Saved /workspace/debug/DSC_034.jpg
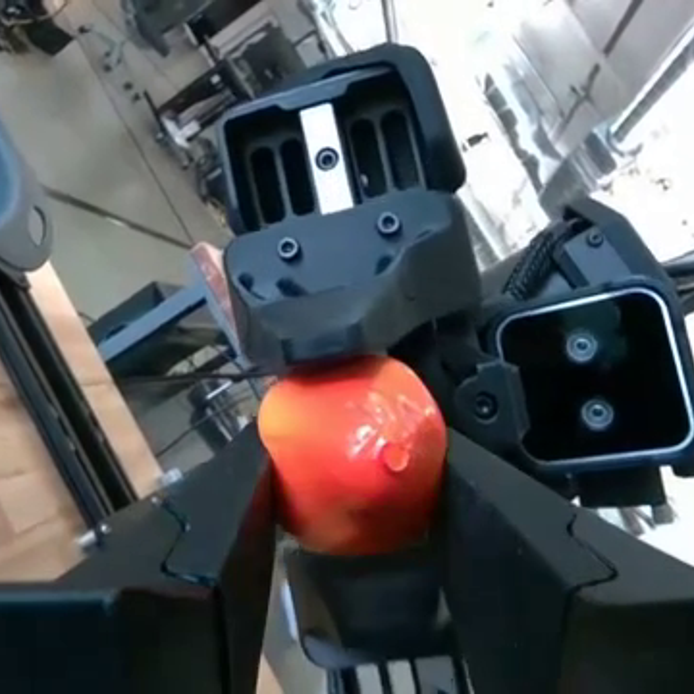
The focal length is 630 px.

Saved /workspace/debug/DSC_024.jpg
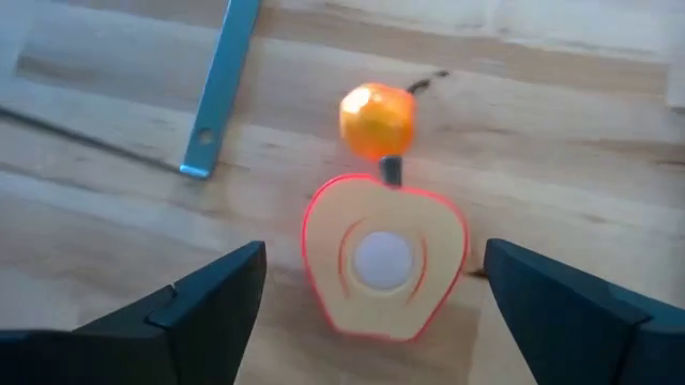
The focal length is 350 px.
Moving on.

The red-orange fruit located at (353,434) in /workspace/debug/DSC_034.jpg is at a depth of 8.6 centimetres.
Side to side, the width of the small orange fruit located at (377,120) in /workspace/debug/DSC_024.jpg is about 2.9 centimetres.
